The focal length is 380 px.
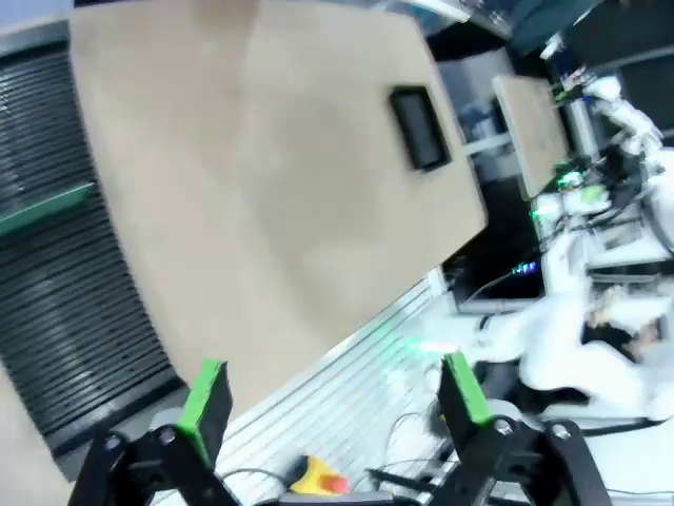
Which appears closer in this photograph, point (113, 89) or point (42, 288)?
point (42, 288)

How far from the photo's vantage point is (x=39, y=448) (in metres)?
0.274

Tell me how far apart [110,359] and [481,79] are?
3.858m

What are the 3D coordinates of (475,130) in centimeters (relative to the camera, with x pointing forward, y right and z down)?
(202.2, 80.2, -74.2)

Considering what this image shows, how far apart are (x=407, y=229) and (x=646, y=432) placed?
130.25 inches

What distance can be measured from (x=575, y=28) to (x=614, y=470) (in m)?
4.368

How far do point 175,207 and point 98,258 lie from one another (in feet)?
0.395

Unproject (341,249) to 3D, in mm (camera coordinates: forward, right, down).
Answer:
(615, 9, -15)

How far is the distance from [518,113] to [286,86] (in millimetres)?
1566

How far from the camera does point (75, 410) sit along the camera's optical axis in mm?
307

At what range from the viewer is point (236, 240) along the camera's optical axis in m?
0.490

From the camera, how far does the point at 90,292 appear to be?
34.0cm

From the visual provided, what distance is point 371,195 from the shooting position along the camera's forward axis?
0.674m

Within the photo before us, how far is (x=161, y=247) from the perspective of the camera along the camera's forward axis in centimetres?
42.0

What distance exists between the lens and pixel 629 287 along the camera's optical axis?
13.159 ft

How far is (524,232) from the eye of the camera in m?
1.807

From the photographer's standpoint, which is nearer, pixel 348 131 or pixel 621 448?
pixel 348 131

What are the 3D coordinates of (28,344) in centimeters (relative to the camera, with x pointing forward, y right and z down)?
(28.6, -30.6, 8.5)

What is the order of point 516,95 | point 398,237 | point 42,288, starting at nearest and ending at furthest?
point 42,288 < point 398,237 < point 516,95

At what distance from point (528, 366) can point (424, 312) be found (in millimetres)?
335

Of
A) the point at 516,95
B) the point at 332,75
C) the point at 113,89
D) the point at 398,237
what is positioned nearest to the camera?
the point at 113,89

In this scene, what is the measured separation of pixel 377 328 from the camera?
866mm
